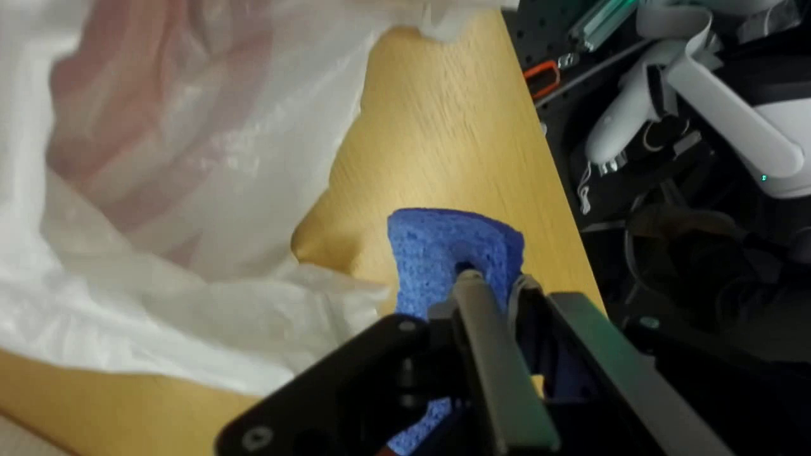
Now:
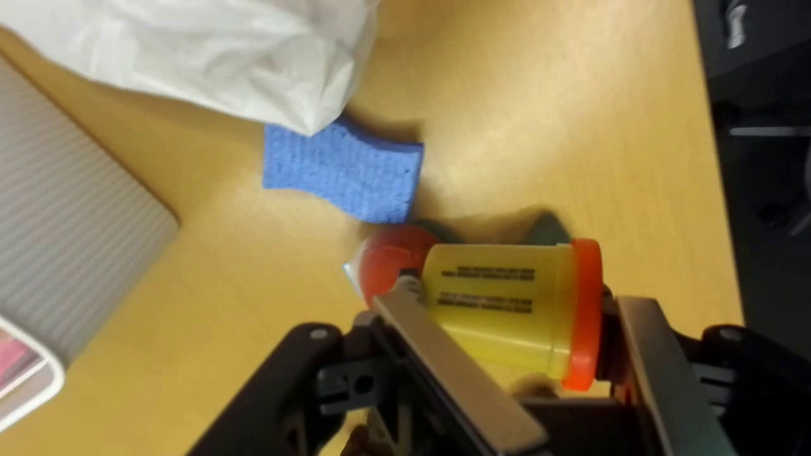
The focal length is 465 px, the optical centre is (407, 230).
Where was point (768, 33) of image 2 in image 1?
[603, 201]
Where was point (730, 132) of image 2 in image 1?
hidden
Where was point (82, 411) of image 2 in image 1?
out of view
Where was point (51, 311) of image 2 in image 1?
out of view
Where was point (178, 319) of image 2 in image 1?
out of view
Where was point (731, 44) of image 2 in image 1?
[581, 212]
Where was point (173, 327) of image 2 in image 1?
out of view
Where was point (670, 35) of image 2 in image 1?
[561, 242]
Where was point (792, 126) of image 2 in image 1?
[606, 222]
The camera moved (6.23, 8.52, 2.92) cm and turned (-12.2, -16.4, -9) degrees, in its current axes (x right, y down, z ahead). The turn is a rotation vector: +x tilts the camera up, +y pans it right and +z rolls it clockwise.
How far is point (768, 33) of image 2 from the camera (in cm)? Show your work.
In image 1: (603, 201)
Lens distortion: small
Without the rotation = (603, 201) rotated by (12.2, 16.4, 9) degrees = (809, 134)
Shift in y = 134 - 33 = 101 px
Pixels from centre = 134 - 230 = -96 px
Depth = (focal length * move down - pixels from centre * move ahead) / shift = (465 * 8.52 - (-96) * 2.92) / 101 = (3961.8 - (-280.32)) / 101 = 4242.12 / 101 = 42.0 cm
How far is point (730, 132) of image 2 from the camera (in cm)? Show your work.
In image 1: hidden, so can't triangulate
Depth by eye ~ 130.8 cm
